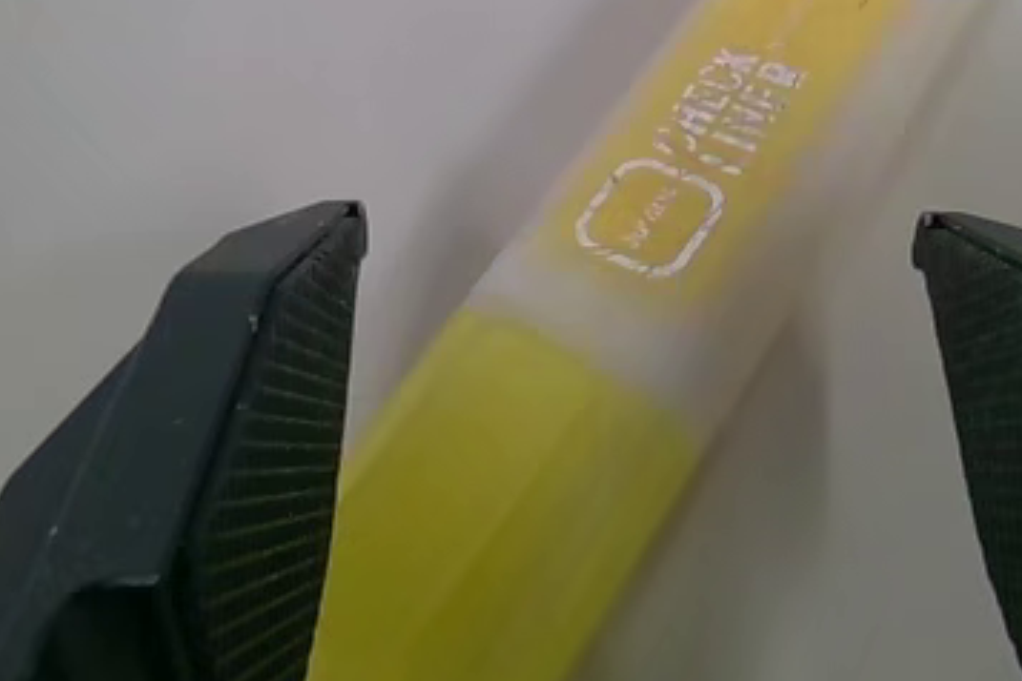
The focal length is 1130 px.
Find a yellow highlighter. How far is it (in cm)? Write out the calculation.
Position in the image: (685, 327)
Endpoints: (538, 210), (766, 351)
Size in pixels = sqrt((766 - 538)^2 + (351 - 210)^2) = 268 px
Real size ≈ 2.7 cm
Distance = focal length * real size / size in pixels = 1130 * 2.7 / 268 = 11.4 cm
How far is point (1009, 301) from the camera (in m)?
0.09
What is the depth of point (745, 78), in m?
0.12
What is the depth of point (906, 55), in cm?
12.8
